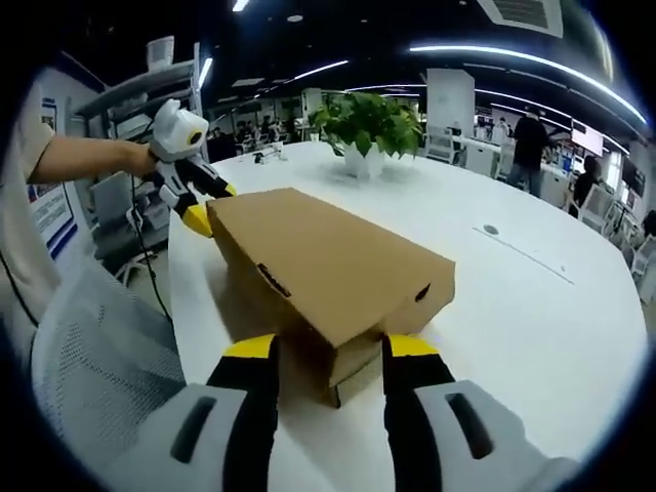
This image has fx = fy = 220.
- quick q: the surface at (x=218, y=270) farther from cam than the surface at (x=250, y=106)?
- Nope.
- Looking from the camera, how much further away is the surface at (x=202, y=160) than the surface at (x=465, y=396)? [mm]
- Approximately 246 millimeters.
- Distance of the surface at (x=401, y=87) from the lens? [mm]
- It's roughly 4741 millimeters from the lens.
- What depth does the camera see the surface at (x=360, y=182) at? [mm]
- About 664 millimeters from the camera.
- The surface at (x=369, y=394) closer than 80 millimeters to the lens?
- Nope.
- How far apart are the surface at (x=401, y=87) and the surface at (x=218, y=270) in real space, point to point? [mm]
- It's about 6666 millimeters.
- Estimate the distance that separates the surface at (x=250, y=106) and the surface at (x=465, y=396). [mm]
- They're about 7231 millimeters apart.
